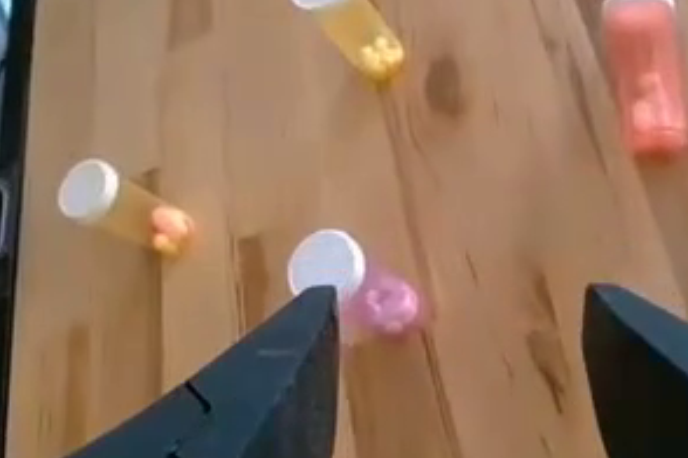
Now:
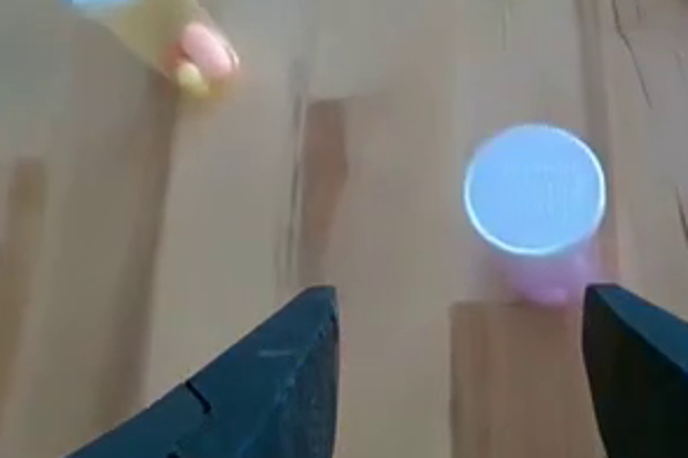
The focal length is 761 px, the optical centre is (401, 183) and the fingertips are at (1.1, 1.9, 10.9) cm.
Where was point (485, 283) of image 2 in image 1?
[358, 330]
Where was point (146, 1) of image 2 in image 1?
[119, 207]
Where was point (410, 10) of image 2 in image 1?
[291, 164]
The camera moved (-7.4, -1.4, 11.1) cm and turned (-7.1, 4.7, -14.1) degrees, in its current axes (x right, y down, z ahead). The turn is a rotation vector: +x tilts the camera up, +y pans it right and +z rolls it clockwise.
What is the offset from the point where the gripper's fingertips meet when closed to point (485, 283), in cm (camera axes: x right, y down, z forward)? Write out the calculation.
Match in image 1: (358, 330)
Lens distortion: small
With the camera's turn undone = (358, 330) rotated by (7.1, -4.7, 14.1) degrees = (274, 213)
Parallax in x = 274 - 485 = -211 px
Pixels from centre = 274 - 401 = -127 px
Depth = (focal length * move right - pixels from centre * move ahead) / parallax = (761 * (-7.4) - (-127) * 11.1) / (-211) = (-5631.4 - (-1409.7)) / (-211) = -4221.7 / (-211) = 20.0 cm
Right of the camera = (x - centre x) * depth / focal length = (485 - 401) * 20.0 / 761 = 2.2 cm
Down from the camera = (y - centre y) * depth / focal length = (283 - 183) * 20.0 / 761 = 2.6 cm
Offset = (right, down, depth) - fingertips = (2.2, 2.6, 20.0) - (1.1, 1.9, 10.9) = (1.1, 0.7, 9.1) cm
Between the fingers? no
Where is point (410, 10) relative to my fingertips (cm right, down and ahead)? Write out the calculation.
Match in image 1: (291, 164)
Lens distortion: small
With the camera's turn undone = (291, 164) rotated by (7.1, -4.7, 14.1) degrees = (245, 34)
Parallax in x = 245 - 410 = -165 px
Pixels from centre = 245 - 401 = -156 px
Depth = (focal length * move right - pixels from centre * move ahead) / parallax = (761 * (-7.4) - (-156) * 11.1) / (-165) = (-5631.4 - (-1731.6)) / (-165) = -3899.8 / (-165) = 23.6 cm
Right of the camera = (x - centre x) * depth / focal length = (410 - 401) * 23.6 / 761 = 0.3 cm
Down from the camera = (y - centre y) * depth / focal length = (10 - 183) * 23.6 / 761 = -5.4 cm
Offset = (right, down, depth) - fingertips = (0.3, -5.4, 23.6) - (1.1, 1.9, 10.9) = (-0.8, -7.3, 12.7) cm
Between the fingers? no
